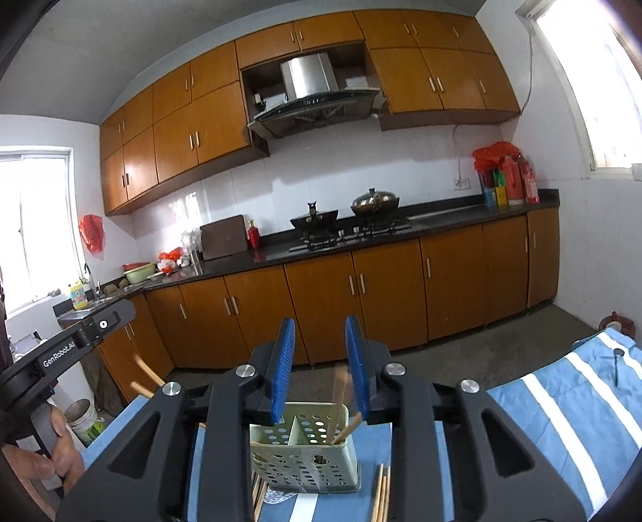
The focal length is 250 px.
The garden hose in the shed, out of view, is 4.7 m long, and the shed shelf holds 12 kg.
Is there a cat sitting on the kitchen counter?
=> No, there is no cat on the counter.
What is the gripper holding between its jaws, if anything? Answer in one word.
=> Nothing
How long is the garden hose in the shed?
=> The garden hose is 4.7 m long.
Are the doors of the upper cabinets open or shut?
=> The upper cabinet doors are shut.
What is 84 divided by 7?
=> 84 divided by 7 is 12.
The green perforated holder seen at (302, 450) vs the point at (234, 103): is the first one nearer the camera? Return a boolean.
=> True
